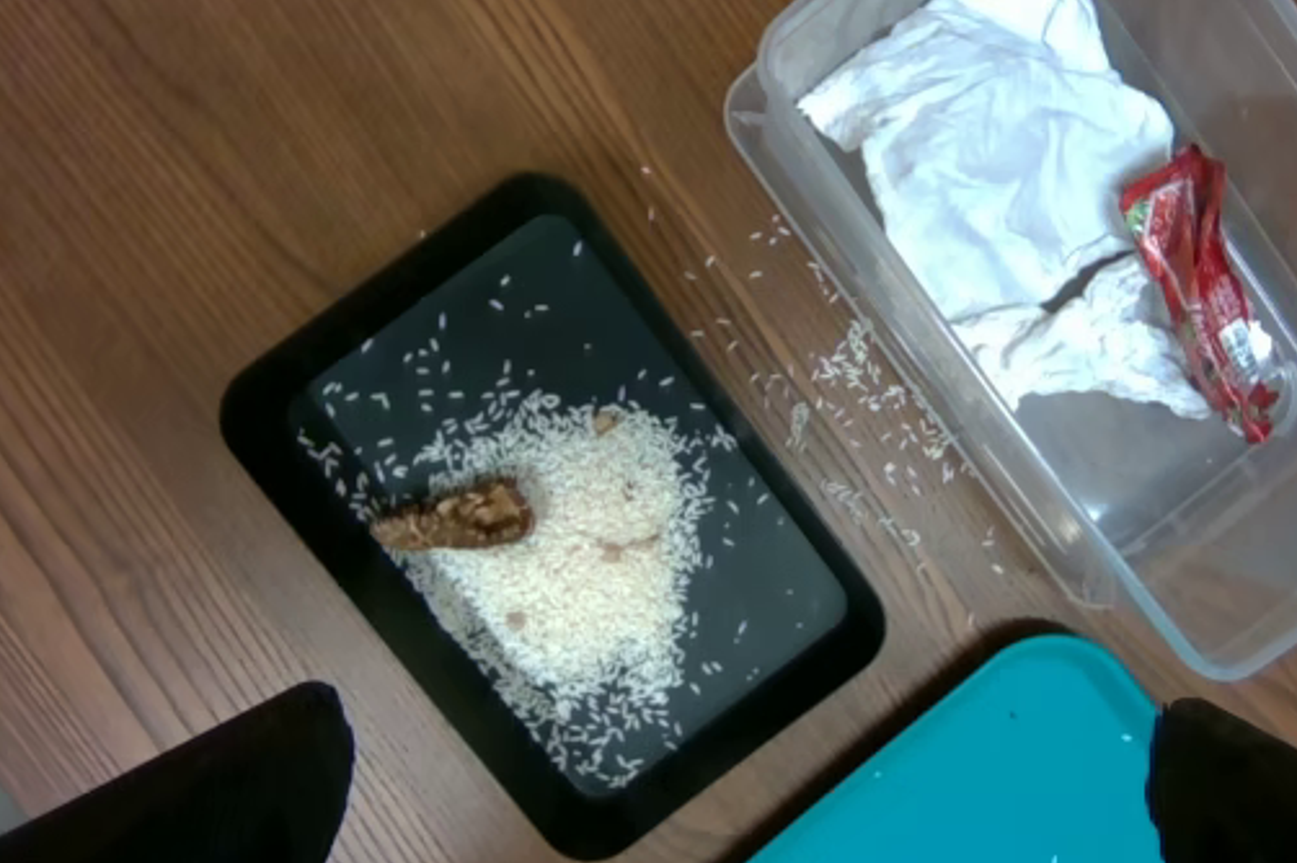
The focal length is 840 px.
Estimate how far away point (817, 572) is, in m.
0.416
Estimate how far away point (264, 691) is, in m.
0.395
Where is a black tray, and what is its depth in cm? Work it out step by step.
Pixel: (784, 616)
Endpoints: (374, 280), (735, 761)
Apparent size = sqrt((735 - 374)**2 + (761 - 280)**2) = 601 px
Actual size ~ 28.8 cm
Distance from the camera = focal length * actual size / apparent size = 840 * 28.8 / 601 = 40.3 cm
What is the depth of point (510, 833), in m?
0.408
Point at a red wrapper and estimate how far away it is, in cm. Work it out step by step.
Pixel: (1174, 200)
Endpoints: (1167, 167), (1228, 423)
Apparent size = sqrt((1228 - 1167)**2 + (423 - 167)**2) = 263 px
Actual size ~ 12.3 cm
Distance from the camera = focal length * actual size / apparent size = 840 * 12.3 / 263 = 39.3 cm
